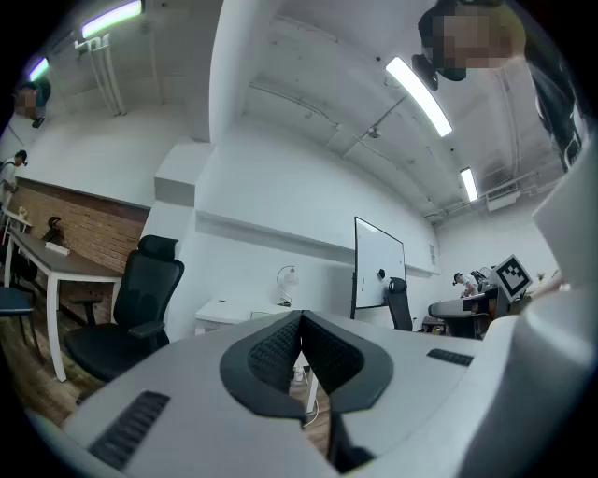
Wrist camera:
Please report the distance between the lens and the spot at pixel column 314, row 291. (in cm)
152.7 centimetres or so.
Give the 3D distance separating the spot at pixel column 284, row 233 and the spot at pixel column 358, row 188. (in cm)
It's about 153.1 centimetres.
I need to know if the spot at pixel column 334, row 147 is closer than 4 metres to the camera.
yes
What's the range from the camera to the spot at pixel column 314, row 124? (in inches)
Estimated at 69.5 inches.
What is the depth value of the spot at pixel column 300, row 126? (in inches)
Estimated at 71.9 inches.
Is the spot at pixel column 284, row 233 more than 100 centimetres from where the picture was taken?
yes
